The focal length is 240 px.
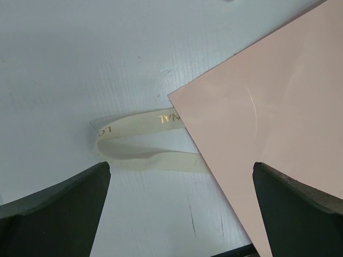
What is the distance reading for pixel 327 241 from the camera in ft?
0.23

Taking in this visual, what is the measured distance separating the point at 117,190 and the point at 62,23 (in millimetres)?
188

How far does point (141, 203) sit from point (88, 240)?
189 millimetres

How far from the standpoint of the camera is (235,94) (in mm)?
293

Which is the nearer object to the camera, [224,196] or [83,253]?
[83,253]

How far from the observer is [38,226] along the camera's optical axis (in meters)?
0.08

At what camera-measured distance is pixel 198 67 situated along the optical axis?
0.917ft

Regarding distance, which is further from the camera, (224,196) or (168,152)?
(224,196)

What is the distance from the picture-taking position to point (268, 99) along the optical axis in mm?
302

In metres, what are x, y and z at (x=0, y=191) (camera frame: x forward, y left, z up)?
(0.268, 0.186, -0.068)

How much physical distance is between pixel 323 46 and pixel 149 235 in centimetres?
32.9

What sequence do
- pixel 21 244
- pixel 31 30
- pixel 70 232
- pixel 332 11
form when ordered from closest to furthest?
pixel 21 244 < pixel 70 232 < pixel 31 30 < pixel 332 11

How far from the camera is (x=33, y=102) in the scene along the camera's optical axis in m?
0.26

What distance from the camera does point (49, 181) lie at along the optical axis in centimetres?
27.5

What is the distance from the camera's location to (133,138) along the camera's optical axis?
0.926 feet

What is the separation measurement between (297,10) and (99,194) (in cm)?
30.1

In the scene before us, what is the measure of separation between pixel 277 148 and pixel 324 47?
0.14m

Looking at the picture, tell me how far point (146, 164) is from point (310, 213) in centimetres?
22.2

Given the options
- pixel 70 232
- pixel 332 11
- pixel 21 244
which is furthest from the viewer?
pixel 332 11

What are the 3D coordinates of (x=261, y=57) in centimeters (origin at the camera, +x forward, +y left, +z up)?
(28.9, -10.7, 8.5)

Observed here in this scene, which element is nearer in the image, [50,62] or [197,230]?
[50,62]

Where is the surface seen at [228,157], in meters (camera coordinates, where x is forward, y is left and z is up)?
(0.309, -0.074, -0.038)

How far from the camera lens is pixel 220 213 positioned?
32.7 centimetres
